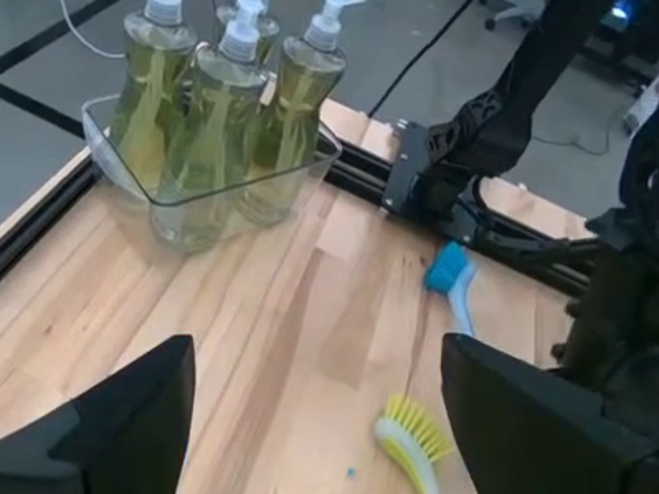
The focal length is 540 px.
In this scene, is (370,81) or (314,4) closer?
(370,81)

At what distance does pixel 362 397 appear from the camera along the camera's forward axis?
0.51m

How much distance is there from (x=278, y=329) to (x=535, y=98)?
1.139 feet

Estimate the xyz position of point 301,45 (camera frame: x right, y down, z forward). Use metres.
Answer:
(-0.027, -0.181, 0.488)

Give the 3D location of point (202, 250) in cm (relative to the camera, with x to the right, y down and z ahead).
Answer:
(-13.5, 0.4, 55.4)

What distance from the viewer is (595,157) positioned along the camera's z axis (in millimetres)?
2953

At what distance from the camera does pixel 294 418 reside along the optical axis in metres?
0.47

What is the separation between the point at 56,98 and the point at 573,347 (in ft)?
6.30

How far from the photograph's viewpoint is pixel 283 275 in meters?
0.57

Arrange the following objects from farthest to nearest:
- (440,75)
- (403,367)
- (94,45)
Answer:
(440,75), (94,45), (403,367)

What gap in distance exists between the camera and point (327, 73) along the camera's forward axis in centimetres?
49.4

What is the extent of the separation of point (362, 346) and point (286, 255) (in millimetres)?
130

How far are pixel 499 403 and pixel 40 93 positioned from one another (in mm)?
2114

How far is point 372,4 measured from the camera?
3.27m

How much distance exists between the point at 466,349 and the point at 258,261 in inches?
19.05

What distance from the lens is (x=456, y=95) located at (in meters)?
2.89

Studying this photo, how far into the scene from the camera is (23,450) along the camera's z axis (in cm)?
5.7

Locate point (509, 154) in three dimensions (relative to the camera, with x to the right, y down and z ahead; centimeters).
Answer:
(19.4, -10.0, 60.9)

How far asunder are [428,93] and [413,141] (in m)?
2.13

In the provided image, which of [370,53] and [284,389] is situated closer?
[284,389]

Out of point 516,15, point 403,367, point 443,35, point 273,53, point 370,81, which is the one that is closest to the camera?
point 273,53

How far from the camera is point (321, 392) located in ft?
1.63

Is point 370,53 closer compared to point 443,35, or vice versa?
point 370,53
